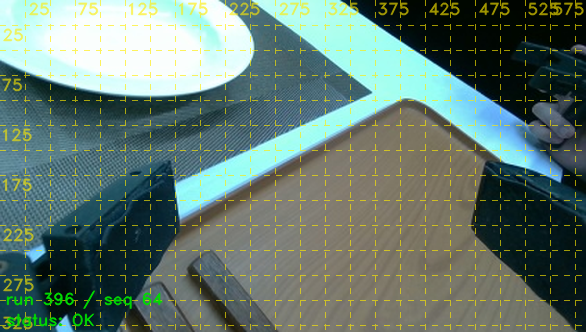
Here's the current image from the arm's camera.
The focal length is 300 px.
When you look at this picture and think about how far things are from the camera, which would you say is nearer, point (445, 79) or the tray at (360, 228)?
tray at (360, 228)
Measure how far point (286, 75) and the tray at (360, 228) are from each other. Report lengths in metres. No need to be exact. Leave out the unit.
0.20
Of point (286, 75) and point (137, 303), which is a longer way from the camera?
point (286, 75)
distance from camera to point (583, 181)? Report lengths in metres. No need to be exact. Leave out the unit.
0.40
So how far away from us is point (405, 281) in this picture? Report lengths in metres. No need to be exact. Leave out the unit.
0.21
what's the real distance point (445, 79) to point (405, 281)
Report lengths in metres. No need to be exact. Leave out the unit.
0.41
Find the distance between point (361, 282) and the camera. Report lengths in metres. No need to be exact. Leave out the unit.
0.19
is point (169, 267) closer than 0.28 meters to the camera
yes
